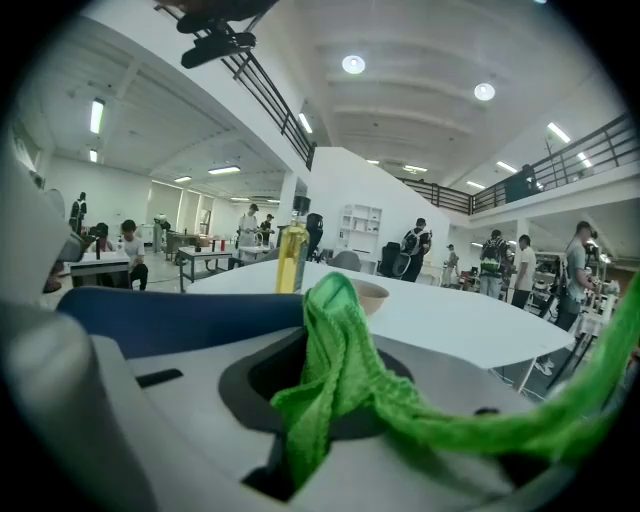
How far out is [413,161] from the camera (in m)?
5.903

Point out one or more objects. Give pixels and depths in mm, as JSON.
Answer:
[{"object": "yellow bottle", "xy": [289, 258], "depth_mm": 273}]

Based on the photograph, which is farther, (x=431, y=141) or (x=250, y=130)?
(x=431, y=141)

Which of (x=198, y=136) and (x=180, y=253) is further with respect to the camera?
(x=198, y=136)

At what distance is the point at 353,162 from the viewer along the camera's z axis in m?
3.541

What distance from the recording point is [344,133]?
5.419 meters

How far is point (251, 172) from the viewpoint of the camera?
3.779 metres

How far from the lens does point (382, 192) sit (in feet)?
11.150

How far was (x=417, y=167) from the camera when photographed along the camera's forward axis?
6.031 m

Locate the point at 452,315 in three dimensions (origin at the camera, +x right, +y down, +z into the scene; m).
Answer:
(0.373, 0.173, 0.322)

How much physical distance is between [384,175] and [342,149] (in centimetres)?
135.1

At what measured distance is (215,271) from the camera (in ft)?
6.553

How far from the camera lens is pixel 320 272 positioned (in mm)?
620

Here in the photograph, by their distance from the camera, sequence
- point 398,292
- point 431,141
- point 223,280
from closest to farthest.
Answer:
1. point 223,280
2. point 398,292
3. point 431,141

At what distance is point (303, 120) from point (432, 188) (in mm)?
5282

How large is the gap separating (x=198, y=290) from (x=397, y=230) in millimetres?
3820

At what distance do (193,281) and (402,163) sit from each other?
29.274ft

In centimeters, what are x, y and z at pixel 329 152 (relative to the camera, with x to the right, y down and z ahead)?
(29.1, -280.5, 370.8)
